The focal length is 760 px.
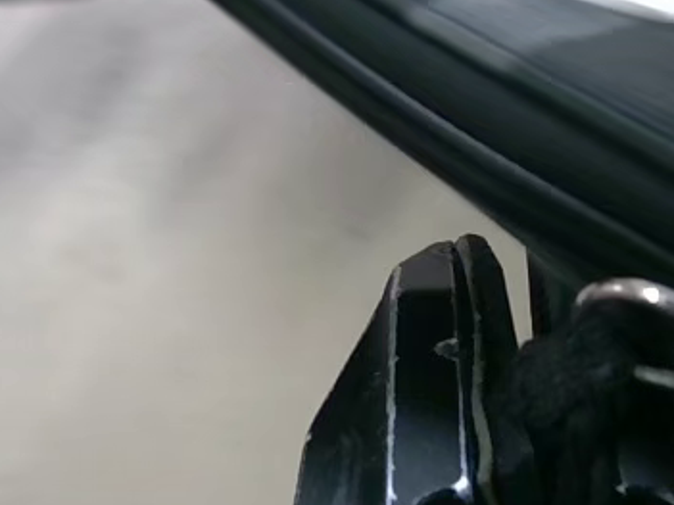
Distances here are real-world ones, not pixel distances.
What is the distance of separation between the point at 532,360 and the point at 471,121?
0.023 metres

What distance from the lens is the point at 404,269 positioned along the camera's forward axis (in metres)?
0.085

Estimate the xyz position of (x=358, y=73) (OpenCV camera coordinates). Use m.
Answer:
(0.002, -0.018, 0.077)

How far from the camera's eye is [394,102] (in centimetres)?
7.4

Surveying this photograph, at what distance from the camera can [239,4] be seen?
0.086m

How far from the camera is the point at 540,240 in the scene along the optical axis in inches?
2.76

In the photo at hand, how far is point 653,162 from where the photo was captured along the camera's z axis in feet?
0.208

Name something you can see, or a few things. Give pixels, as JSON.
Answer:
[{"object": "zipper pull cord", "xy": [575, 379]}]

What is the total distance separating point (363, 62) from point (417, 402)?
0.034 m

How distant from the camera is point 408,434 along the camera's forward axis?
0.211 ft

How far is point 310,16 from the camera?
0.261 ft

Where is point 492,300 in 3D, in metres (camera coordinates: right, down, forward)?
(0.017, 0.005, 0.081)

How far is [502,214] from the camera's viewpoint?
71mm

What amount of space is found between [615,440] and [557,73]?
3.3 centimetres
